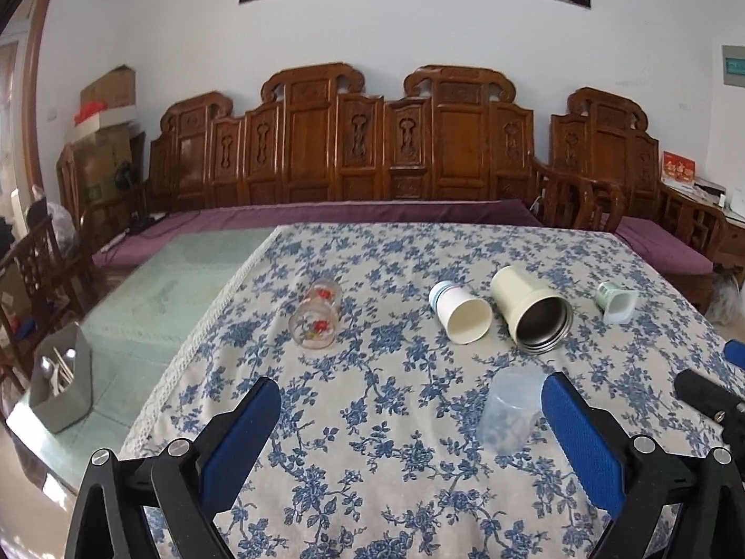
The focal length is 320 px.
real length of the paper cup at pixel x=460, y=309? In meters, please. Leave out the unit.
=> 0.097
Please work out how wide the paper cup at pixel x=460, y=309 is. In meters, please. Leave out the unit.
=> 0.063
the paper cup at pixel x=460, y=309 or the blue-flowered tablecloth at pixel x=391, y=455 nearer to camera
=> blue-flowered tablecloth
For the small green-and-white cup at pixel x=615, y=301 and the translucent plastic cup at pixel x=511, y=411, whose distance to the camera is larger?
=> small green-and-white cup
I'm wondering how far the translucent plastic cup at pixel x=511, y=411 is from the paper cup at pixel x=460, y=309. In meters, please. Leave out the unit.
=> 0.184
